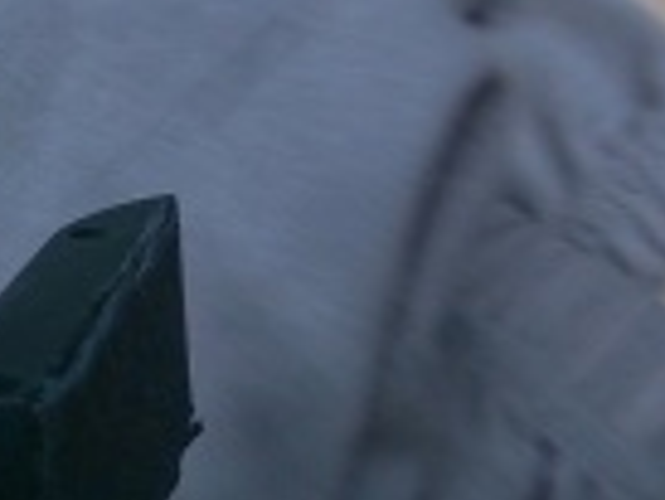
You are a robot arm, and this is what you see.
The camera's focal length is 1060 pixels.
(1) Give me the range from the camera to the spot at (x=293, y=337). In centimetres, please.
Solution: In camera coordinates, the spot at (x=293, y=337) has a depth of 16.2 centimeters.
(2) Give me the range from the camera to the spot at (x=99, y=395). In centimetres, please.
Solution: In camera coordinates, the spot at (x=99, y=395) has a depth of 7.6 centimeters.
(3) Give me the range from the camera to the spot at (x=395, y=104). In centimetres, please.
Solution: In camera coordinates, the spot at (x=395, y=104) has a depth of 17.8 centimeters.
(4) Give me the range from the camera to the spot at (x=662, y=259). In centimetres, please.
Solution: In camera coordinates, the spot at (x=662, y=259) has a depth of 18.5 centimeters.
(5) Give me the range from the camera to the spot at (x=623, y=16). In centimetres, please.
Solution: In camera coordinates, the spot at (x=623, y=16) has a depth of 20.7 centimeters.
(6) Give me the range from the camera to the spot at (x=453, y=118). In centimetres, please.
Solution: In camera coordinates, the spot at (x=453, y=118) has a depth of 17.9 centimeters.
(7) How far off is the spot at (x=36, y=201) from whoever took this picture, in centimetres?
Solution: Seen from the camera, the spot at (x=36, y=201) lies at a depth of 17.5 centimeters.
